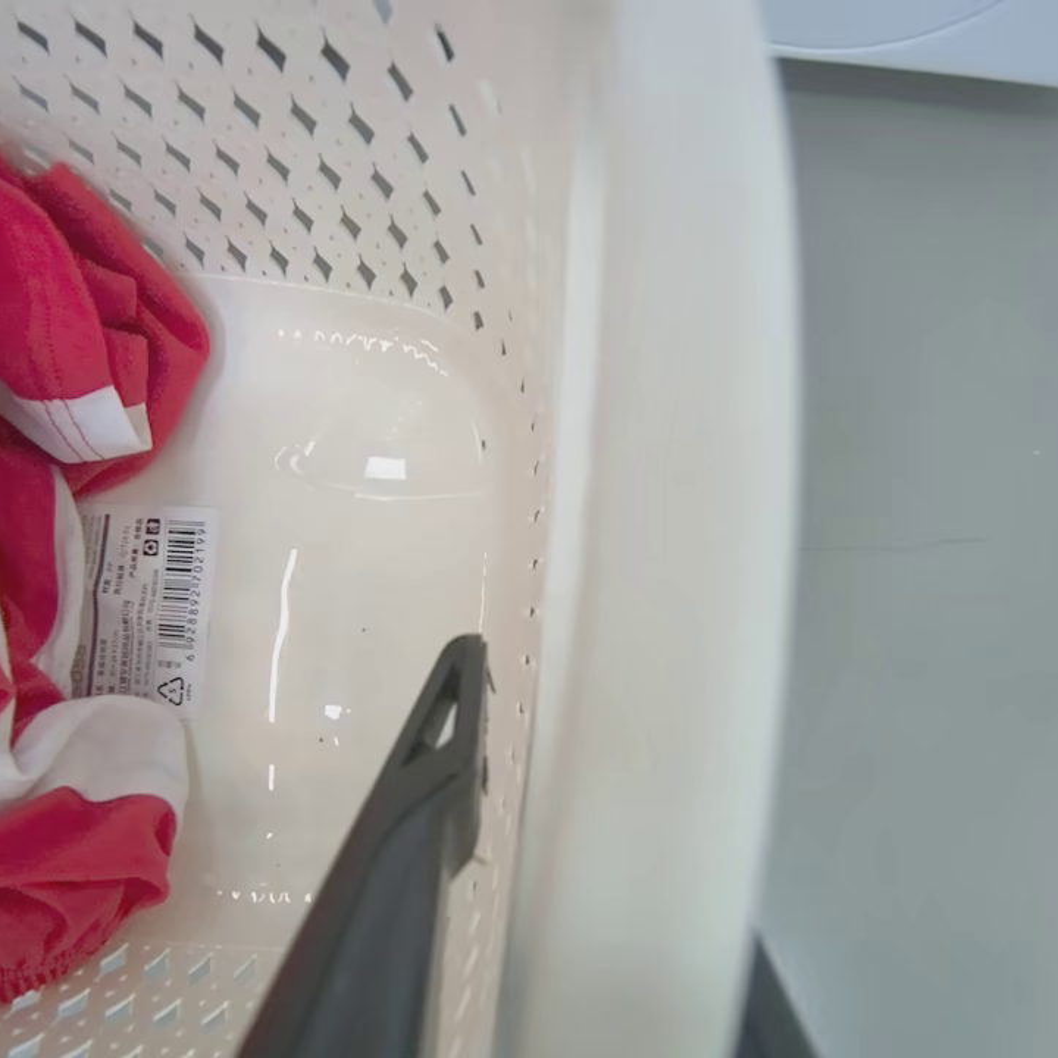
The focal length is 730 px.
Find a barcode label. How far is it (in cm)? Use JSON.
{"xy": [147, 603], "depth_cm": 18.4}
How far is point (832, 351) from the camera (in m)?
0.211
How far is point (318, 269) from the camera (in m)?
0.175
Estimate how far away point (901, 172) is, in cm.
21.3
